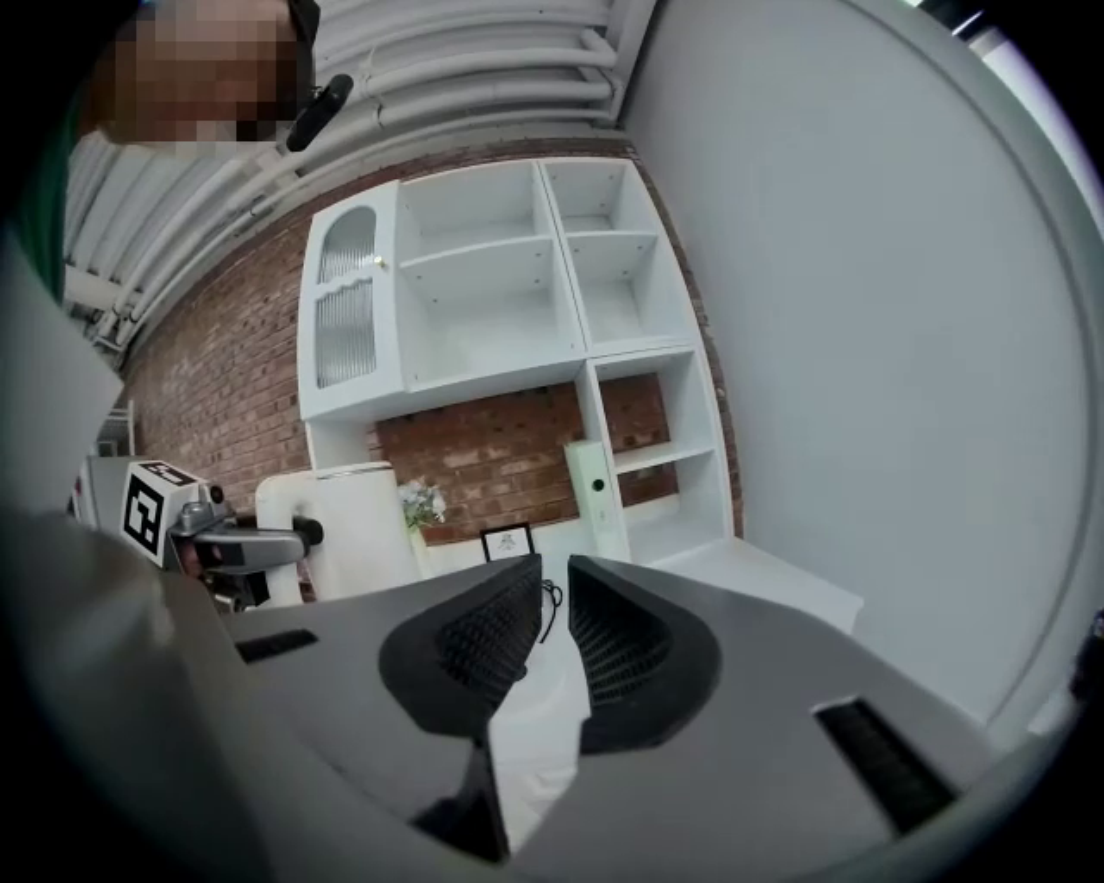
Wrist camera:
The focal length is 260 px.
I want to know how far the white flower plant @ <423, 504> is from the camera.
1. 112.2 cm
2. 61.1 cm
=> 2
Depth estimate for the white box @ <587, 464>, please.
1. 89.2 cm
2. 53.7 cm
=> 2
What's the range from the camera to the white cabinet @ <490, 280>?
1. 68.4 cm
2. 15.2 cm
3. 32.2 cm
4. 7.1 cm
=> 1
